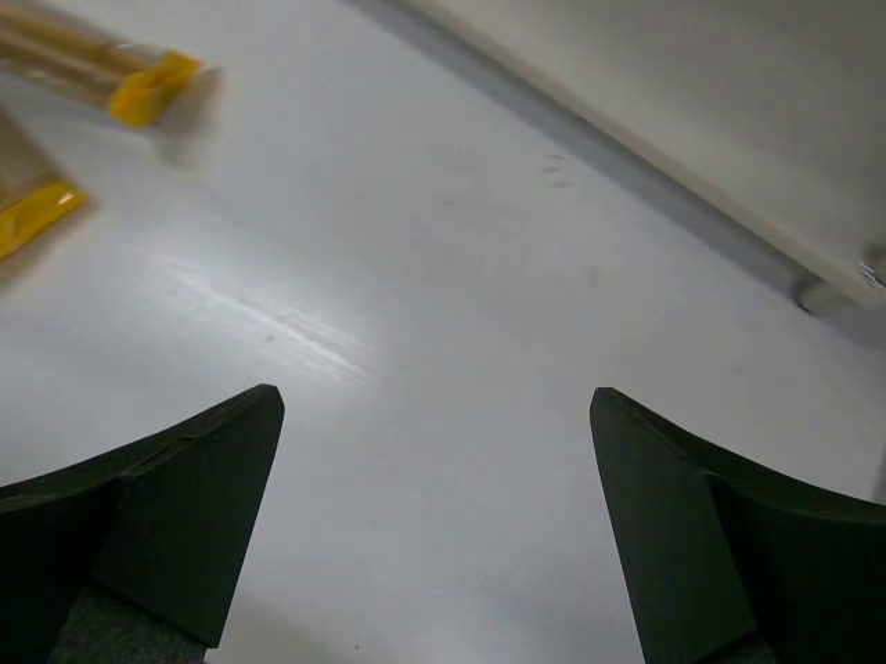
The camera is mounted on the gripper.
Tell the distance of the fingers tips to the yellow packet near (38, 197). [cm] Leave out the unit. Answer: 37.7
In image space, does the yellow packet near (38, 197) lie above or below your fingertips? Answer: above
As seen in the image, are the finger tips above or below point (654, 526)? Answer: above
